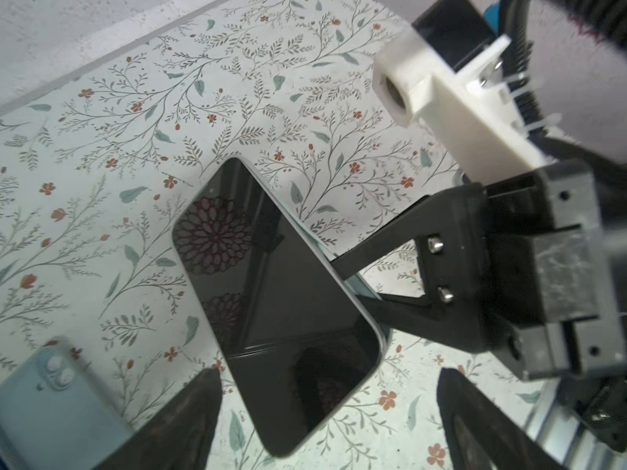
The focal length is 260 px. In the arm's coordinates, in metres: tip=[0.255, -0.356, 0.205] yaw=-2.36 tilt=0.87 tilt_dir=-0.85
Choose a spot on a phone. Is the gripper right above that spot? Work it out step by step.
Phone: pixel (300, 382)
Where the gripper would land: (324, 381)
Offset right in the picture ≈ -0.010 m
Offset up in the picture ≈ -0.001 m
Picture right, in the arm's axes = (cos(yaw), sin(yaw)) = (cos(-2.36), sin(-2.36)) = (-0.710, -0.704)
Picture up, in the arm's axes = (-sin(yaw), cos(yaw)) = (0.704, -0.710)
Move = offset right × picture right + offset up × picture up = -0.010 × (-0.710, -0.704) + (-0.001) × (0.704, -0.710) = (0.006, 0.008) m
Target = tip + move = (0.255, -0.356) + (0.006, 0.008) = (0.261, -0.348) m
Length of the move = √(0.006² + 0.008²) = 0.010 m
Lined up (within 0.02 m)? 0.010 < 0.02, so yes
